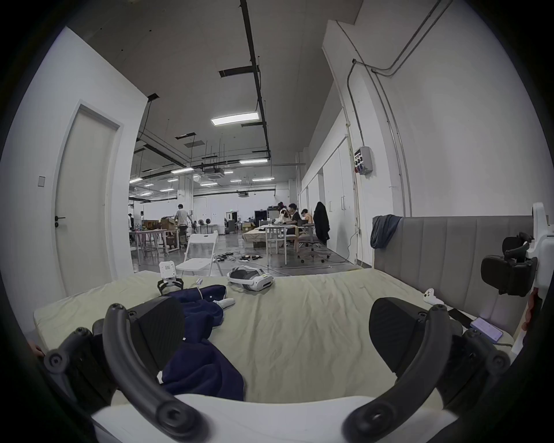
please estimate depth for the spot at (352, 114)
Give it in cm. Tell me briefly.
In camera coordinates, the spot at (352, 114) has a depth of 221.7cm.
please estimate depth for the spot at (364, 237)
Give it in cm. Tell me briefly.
In camera coordinates, the spot at (364, 237) has a depth of 235.0cm.
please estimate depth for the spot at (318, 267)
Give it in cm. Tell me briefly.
In camera coordinates, the spot at (318, 267) has a depth of 275.3cm.
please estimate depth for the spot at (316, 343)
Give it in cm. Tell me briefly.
In camera coordinates, the spot at (316, 343) has a depth of 41.1cm.
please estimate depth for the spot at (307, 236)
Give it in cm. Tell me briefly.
In camera coordinates, the spot at (307, 236) has a depth of 323.1cm.
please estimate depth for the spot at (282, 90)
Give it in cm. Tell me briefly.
In camera coordinates, the spot at (282, 90) has a depth of 427.9cm.
